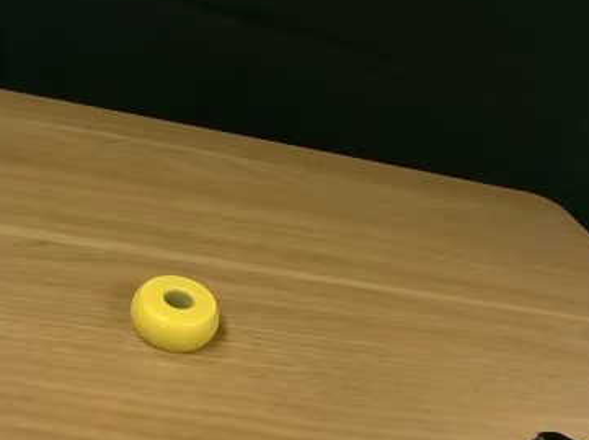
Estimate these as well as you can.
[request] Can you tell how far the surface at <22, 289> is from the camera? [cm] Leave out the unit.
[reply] 33.9
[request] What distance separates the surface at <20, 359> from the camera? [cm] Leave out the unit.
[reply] 29.6
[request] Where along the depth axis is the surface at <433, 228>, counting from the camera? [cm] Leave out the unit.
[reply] 57.1
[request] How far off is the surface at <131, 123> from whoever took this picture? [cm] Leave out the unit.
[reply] 57.8
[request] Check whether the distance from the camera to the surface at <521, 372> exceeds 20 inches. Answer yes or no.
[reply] no
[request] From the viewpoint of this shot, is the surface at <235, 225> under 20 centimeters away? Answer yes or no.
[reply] no
